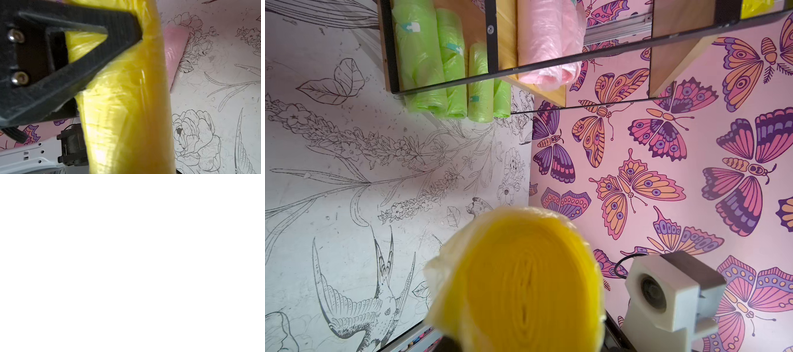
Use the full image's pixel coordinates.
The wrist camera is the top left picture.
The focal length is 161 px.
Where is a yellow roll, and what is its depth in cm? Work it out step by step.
Location: (127, 101)
Edges: (77, 105), (170, 94)
Apparent size = sqrt((170 - 77)^2 + (105 - 94)^2) = 94 px
Actual size ≈ 5.3 cm
Depth = focal length * actual size / apparent size = 161 * 5.3 / 94 = 9.1 cm
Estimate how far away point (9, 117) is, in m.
0.08
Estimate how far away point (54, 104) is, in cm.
8.7
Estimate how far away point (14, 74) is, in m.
0.08
